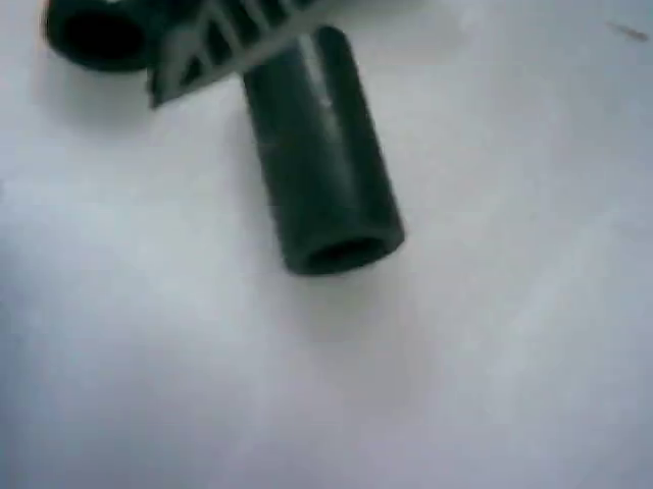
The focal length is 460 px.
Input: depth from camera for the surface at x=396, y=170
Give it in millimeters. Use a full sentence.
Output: The depth of the surface at x=396, y=170 is 174 millimeters.
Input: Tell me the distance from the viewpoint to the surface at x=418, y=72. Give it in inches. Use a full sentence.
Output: From the viewpoint of this photo, the surface at x=418, y=72 is 6.5 inches away.
